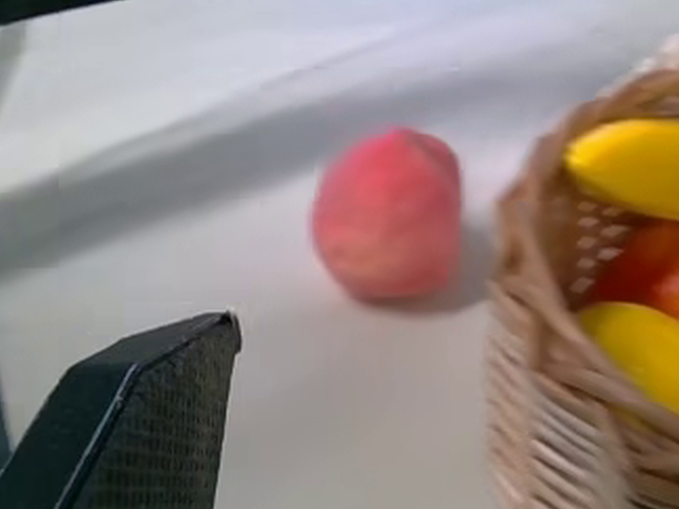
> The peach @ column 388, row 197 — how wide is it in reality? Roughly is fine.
About 6 cm.
